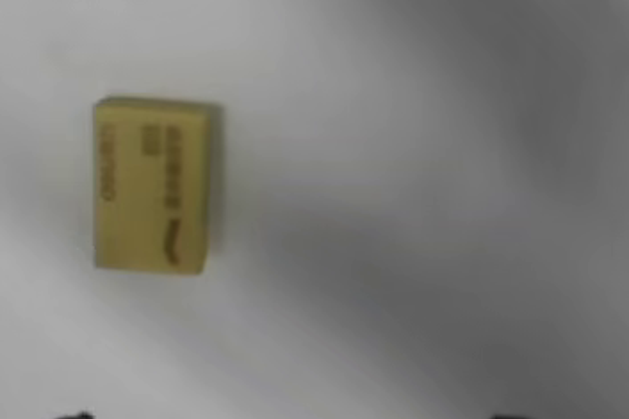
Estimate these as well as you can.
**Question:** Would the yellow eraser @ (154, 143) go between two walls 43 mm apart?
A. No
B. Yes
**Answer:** B. Yes

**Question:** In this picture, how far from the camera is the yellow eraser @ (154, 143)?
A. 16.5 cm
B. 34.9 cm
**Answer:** A. 16.5 cm

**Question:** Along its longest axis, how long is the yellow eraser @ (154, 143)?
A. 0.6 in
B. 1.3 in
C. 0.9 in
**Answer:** B. 1.3 in

